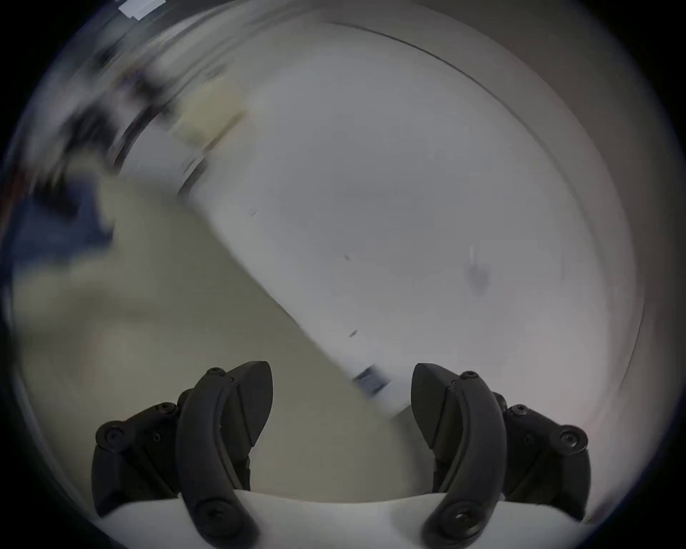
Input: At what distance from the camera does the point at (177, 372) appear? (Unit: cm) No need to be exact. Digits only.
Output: 30
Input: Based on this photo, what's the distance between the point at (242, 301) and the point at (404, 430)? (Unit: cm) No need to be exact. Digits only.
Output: 102
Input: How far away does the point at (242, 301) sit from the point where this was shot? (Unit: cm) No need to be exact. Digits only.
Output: 77
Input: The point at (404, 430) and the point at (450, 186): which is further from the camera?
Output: point at (450, 186)
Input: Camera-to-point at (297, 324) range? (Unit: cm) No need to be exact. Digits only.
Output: 112
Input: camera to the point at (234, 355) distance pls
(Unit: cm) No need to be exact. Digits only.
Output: 50
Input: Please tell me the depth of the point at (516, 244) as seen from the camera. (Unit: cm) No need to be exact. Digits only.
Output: 109
